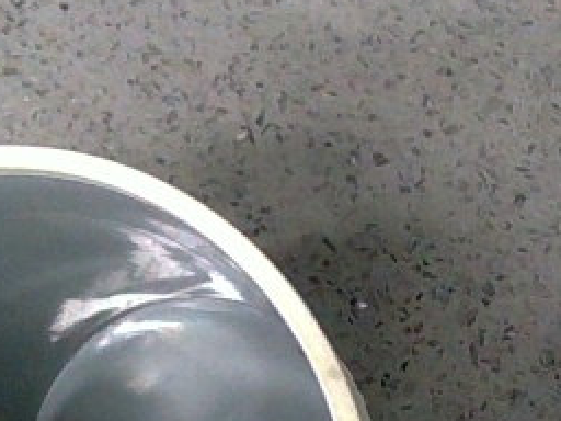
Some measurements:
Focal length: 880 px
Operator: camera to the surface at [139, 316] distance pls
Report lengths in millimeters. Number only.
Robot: 176
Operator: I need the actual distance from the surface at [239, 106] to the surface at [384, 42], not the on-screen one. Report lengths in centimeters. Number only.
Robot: 3.4
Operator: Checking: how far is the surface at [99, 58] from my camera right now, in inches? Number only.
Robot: 7.9
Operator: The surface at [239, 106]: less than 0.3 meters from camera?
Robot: Yes
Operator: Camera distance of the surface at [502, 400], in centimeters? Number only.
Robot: 17.1
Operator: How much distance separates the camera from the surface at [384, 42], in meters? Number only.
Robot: 0.193
